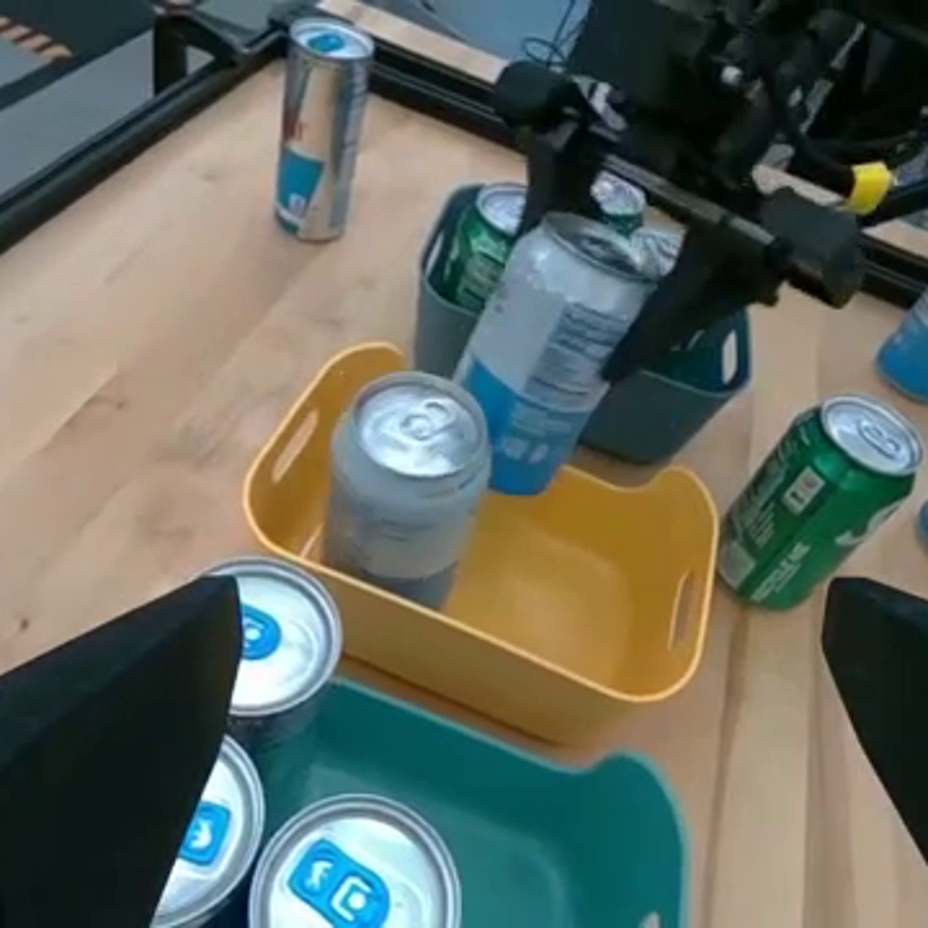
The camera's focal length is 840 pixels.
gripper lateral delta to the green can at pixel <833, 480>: 164 millimetres to the right
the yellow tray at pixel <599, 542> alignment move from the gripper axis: 60 millimetres to the right; 140 millimetres down
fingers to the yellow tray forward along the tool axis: 326 millimetres
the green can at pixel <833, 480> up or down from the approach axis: down
